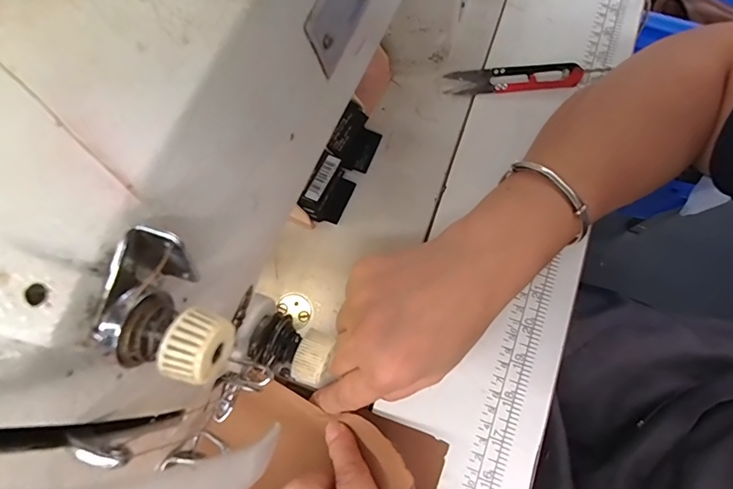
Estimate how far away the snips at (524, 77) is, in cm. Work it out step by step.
Endpoints: (445, 79), (584, 69)
Real size ≈ 11.1 cm
Size in the image = sqrt((584 - 445)^2 + (79 - 69)^2) = 139 px
Focal length ≈ 420 px
Depth = focal length * real size / size in the image = 420 * 11.1 / 139 = 33.5 cm
